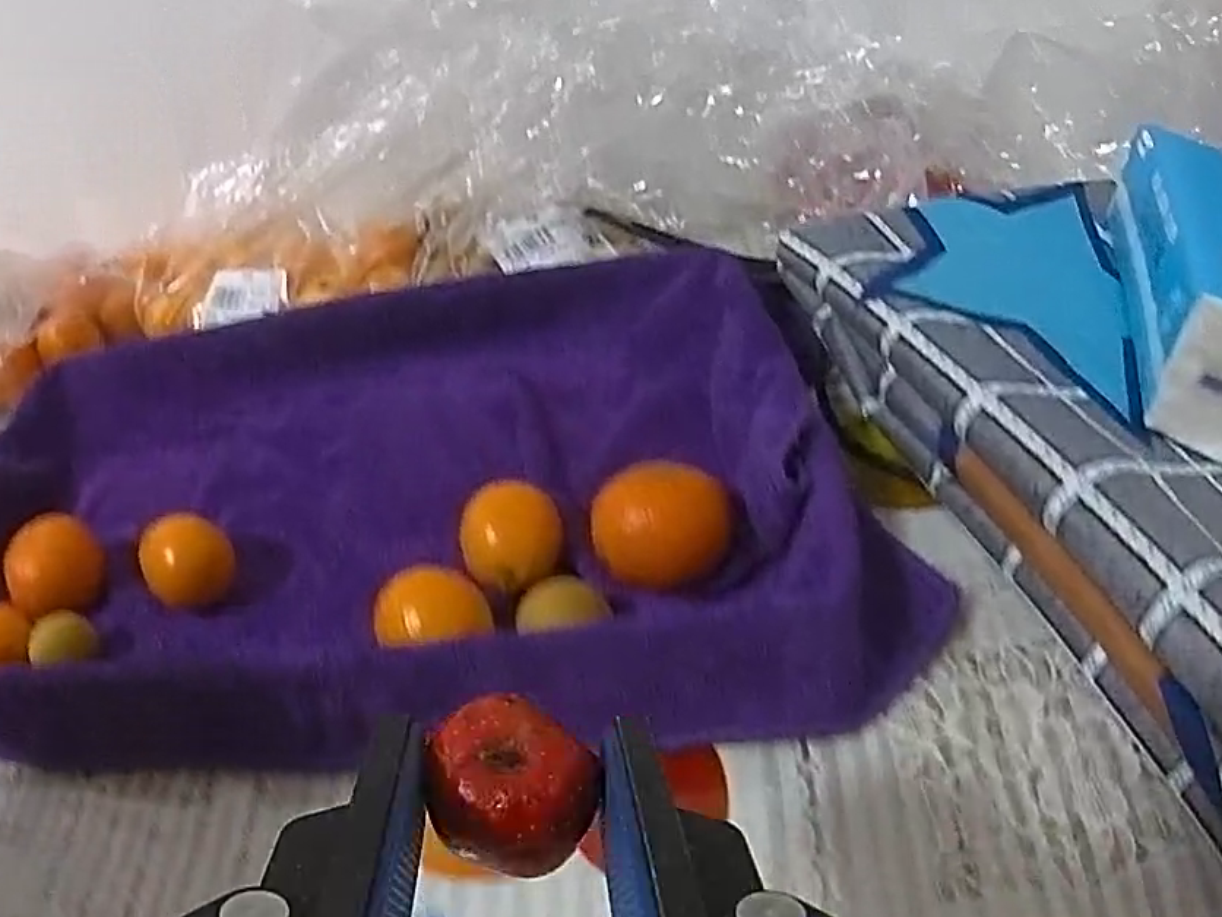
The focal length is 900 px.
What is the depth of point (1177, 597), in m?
0.17
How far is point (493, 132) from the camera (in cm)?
43.7
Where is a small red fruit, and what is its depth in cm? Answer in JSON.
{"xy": [510, 783], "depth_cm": 10.7}
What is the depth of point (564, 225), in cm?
40.6
